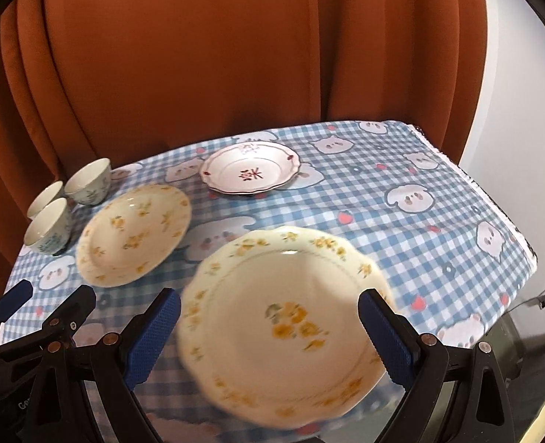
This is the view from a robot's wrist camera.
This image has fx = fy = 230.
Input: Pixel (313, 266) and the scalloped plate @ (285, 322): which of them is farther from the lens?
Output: pixel (313, 266)
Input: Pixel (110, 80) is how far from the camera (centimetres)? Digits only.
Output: 33.8
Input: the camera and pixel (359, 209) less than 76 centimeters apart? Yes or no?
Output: Yes
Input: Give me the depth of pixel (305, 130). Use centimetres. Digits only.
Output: 54.7
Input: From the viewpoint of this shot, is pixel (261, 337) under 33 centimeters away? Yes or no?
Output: Yes
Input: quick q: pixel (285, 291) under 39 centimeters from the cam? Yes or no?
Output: Yes
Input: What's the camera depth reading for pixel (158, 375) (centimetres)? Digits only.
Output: 17.8
